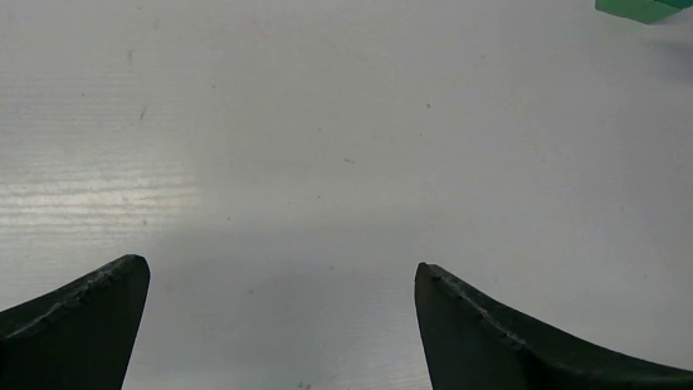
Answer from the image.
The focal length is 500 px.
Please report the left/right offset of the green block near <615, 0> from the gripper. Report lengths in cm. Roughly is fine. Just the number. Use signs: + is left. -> -26
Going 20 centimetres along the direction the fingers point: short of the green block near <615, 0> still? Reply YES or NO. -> YES
